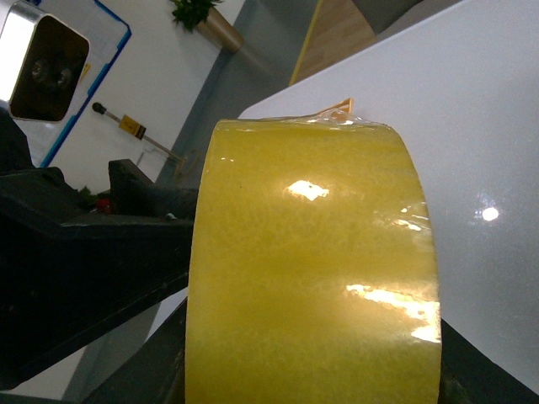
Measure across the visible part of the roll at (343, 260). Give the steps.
Actual span: about 4.7 cm
Endpoints: (191, 260), (435, 260)
Apparent span = 435 - 191 = 244 px
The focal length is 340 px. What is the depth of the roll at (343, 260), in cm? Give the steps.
Depth = focal length * actual span / apparent span = 340 * 4.7 / 244 = 6.5 cm
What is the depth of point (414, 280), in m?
0.064
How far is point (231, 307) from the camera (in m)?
0.063
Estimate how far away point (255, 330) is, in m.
0.062
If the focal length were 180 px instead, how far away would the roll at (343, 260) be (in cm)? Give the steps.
Depth = focal length * actual span / apparent span = 180 * 4.7 / 244 = 3.5 cm
